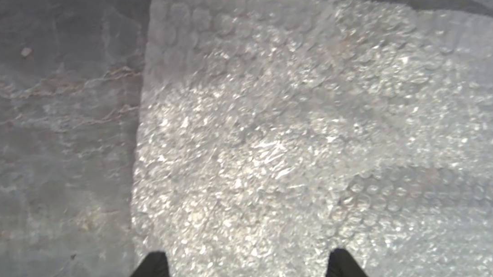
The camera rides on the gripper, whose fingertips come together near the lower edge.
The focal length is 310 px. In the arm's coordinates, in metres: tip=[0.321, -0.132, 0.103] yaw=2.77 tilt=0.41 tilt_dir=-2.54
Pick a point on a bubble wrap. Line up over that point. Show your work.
Bubble wrap: pixel (443, 141)
Spot straight below the gripper: (206, 167)
Offset right in the image ≈ 0.163 m
Offset up in the image ≈ 0.005 m
Image right, in the arm's axes = (cos(yaw), sin(yaw)) = (cos(2.77), sin(2.77)) = (-0.932, 0.363)
Image up, in the arm's axes = (-sin(yaw), cos(yaw)) = (-0.363, -0.932)
Move = offset right · image right + offset up · image up = 0.163 · (-0.932, 0.363) + 0.005 · (-0.363, -0.932) = (-0.154, 0.055) m
Target = tip + move = (0.321, -0.132) + (-0.154, 0.055) = (0.167, -0.077) m
Distance to move = √((-0.154)² + 0.055²) = 0.164 m
Lined up already (within 0.02 m)? 0.164 ≥ 0.02, so no
